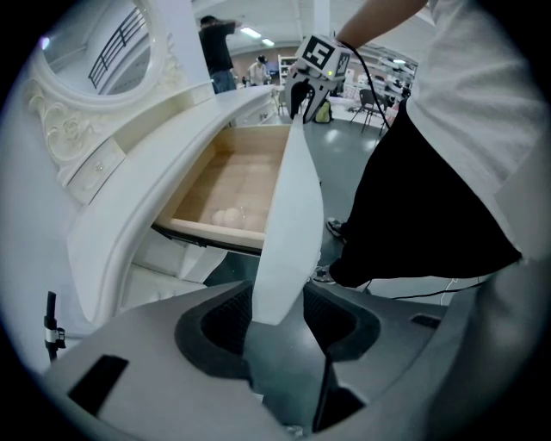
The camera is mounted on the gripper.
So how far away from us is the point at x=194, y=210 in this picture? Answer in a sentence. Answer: The distance between the lens and the point at x=194, y=210 is 268mm.
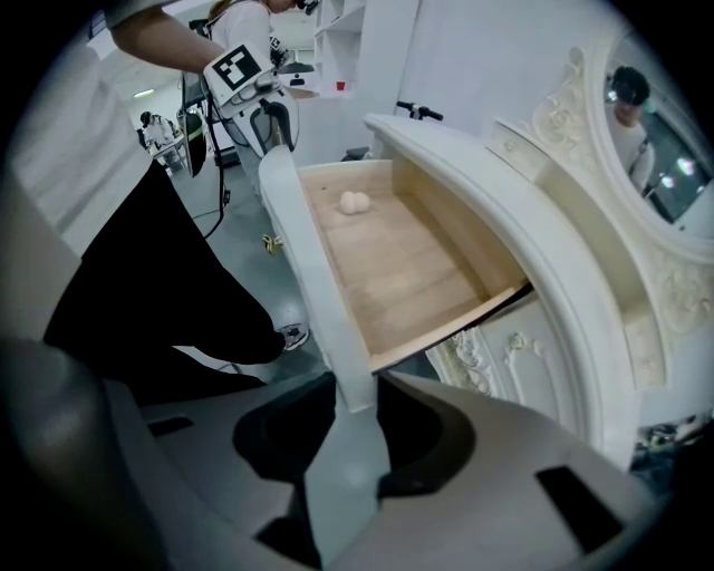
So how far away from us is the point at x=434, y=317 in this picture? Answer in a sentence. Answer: The distance between the lens and the point at x=434, y=317 is 226mm.
